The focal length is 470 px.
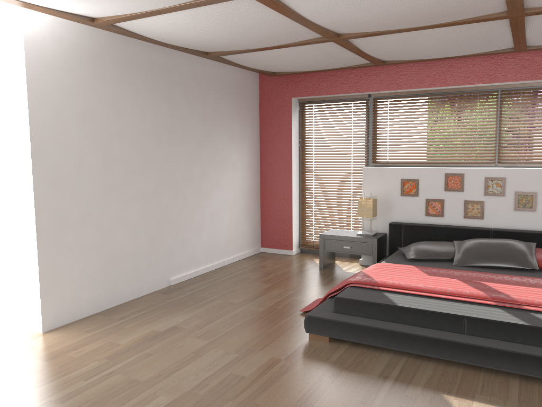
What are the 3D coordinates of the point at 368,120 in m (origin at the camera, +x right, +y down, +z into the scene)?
(1.23, -1.04, 5.91)

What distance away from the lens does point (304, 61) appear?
16.0 feet

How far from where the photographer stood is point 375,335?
127 inches

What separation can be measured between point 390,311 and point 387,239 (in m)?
2.39

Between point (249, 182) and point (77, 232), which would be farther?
point (249, 182)

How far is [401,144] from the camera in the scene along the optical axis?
5710 millimetres

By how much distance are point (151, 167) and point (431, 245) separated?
2.91m

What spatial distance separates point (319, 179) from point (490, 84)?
232cm

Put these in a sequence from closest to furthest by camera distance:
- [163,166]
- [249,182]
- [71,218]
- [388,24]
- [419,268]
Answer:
[388,24] → [71,218] → [419,268] → [163,166] → [249,182]

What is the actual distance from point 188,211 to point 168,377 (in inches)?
97.4

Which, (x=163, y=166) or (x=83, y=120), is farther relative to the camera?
(x=163, y=166)

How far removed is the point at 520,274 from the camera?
4118 mm

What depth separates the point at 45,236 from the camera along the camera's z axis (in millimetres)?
3669

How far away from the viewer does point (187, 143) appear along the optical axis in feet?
16.8

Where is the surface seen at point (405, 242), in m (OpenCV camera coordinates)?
(1.53, 0.44, 5.34)

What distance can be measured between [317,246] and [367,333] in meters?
3.15

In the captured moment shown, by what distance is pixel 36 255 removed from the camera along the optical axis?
142 inches

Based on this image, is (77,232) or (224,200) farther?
(224,200)

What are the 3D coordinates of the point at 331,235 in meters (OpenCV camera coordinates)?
(0.71, 0.37, 5.50)

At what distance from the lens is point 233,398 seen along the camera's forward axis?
2.67 meters

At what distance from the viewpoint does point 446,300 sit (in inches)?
135

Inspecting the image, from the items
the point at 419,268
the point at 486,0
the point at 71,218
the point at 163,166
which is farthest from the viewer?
the point at 163,166

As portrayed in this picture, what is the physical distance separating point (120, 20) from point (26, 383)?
254 centimetres
